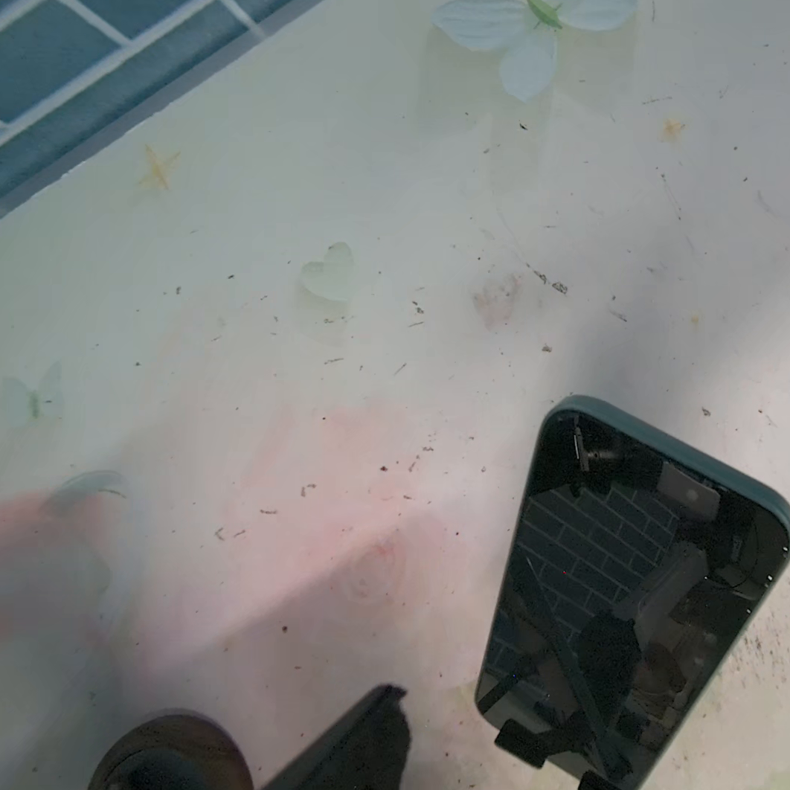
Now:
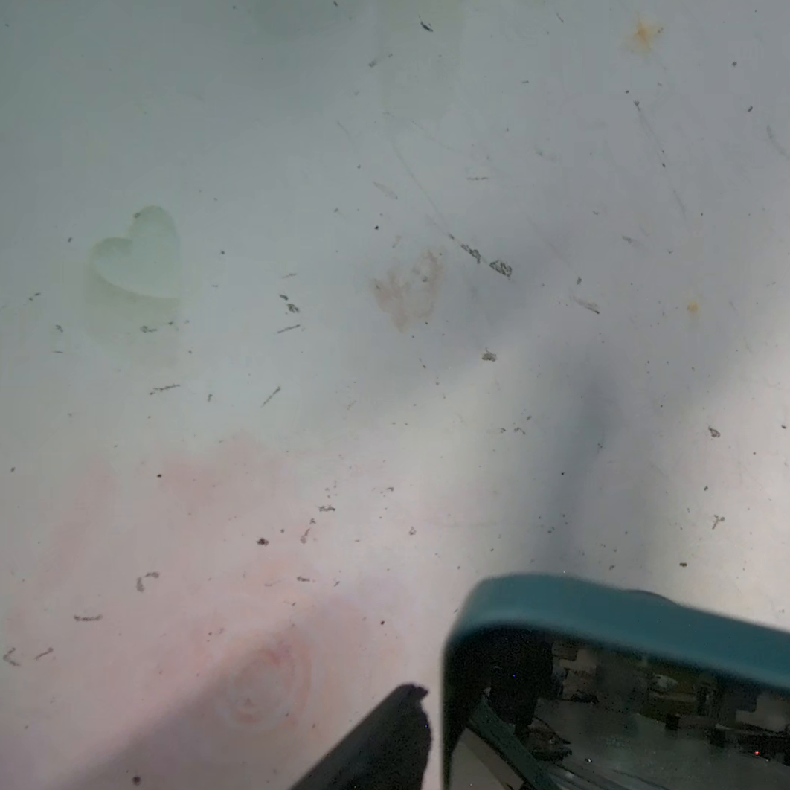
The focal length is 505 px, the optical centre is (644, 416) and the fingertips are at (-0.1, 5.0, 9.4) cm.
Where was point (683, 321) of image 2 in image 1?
[688, 329]
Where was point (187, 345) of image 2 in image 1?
[351, 332]
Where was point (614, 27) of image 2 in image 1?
[650, 124]
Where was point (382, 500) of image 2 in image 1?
[465, 445]
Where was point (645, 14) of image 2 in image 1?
[672, 114]
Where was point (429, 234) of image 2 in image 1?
[513, 264]
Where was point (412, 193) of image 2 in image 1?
[504, 235]
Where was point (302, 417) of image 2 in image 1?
[418, 384]
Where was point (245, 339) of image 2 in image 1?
[387, 330]
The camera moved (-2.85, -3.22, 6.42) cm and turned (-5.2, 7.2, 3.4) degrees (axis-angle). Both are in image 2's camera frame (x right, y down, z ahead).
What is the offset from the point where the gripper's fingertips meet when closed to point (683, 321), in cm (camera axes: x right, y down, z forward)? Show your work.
Match in image 1: (688, 329)
Lens distortion: small
With the camera's turn undone = (688, 329) rotated by (5.2, -7.2, -3.4) degrees = (618, 281)
Disparity in x = 618 − 683 = -65 px
Pixels from centre = 618 − 644 = -26 px
Depth = (focal length × move right − pixels from centre × move ahead) / disparity = (505 × (-2.85) − (-26) × 6.42) / (-65) = (-1439.25 − (-166.92)) / (-65) = -1272.33 / (-65) = 19.6 cm
Right of the camera ≈ 1.5 cm
Down from the camera ≈ -3.4 cm
Offset = (right, down, depth) − fingertips = (1.5, -3.4, 19.6) − (-0.1, 5.0, 9.4) = (1.6, -8.4, 10.2) cm
Between the fingers? no
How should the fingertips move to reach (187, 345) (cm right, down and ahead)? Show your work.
Match in image 1: (351, 332)
Lens distortion: small
With the camera's turn undone = (351, 332) rotated by (5.2, -7.2, -3.4) degrees = (246, 296)
Disparity in x = 246 − 187 = 59 px
Pixels from centre = 246 − 644 = -398 px
Depth = (focal length × move right − pixels from centre × move ahead) / disparity = (505 × (-2.85) − (-398) × 6.42) / 59 = (-1439.25 − (-2555.16)) / 59 = 1115.91 / 59 = 18.9 cm
Right of the camera ≈ -17.2 cm
Down from the camera ≈ -2.5 cm
Offset = (right, down, depth) − fingertips = (-17.2, -2.5, 18.9) − (-0.1, 5.0, 9.4) = (-17.1, -7.5, 9.5) cm
Between the fingers? no
